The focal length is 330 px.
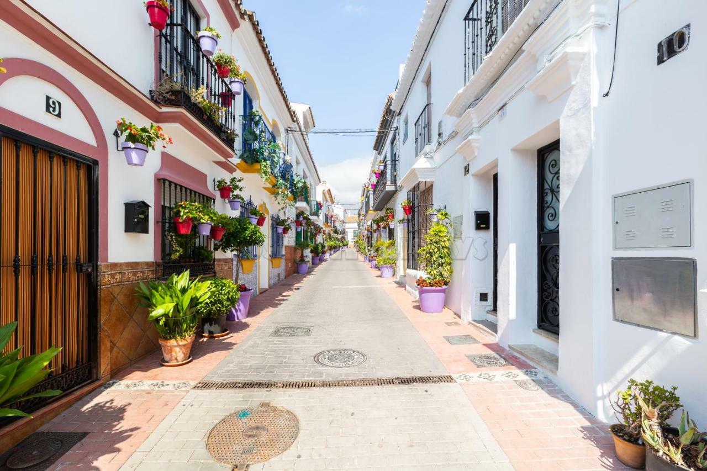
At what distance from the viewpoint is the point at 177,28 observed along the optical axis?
5.88 m

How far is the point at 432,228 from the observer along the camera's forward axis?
25.6 ft

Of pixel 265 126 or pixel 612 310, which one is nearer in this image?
pixel 612 310

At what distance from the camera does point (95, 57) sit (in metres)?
3.66

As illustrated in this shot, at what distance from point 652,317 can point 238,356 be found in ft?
15.9

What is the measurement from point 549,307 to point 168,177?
5.97 m

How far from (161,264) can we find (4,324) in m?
2.21

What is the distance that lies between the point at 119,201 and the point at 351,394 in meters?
3.72

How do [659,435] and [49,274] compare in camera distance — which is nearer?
[659,435]

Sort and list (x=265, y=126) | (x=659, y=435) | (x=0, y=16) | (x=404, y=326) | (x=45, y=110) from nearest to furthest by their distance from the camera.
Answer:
(x=659, y=435)
(x=0, y=16)
(x=45, y=110)
(x=404, y=326)
(x=265, y=126)

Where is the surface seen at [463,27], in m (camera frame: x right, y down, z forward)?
(2.31, -4.37, 7.02)

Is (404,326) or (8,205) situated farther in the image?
(404,326)

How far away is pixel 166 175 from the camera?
511cm

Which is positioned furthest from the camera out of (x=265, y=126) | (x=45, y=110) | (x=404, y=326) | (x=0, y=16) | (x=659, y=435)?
(x=265, y=126)

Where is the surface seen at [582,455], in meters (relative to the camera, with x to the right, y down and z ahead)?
(1.83, 1.76, 2.68)

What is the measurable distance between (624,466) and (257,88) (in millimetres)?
10665

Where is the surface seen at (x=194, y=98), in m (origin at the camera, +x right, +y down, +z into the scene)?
(-2.67, -2.29, 5.59)

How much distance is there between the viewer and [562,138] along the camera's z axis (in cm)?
366

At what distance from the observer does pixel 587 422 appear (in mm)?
3145

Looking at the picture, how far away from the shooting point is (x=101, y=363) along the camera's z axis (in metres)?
3.91

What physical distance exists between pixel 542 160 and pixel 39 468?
6323 millimetres

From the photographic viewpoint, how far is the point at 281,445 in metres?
2.80

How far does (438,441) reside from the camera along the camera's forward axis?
287 cm
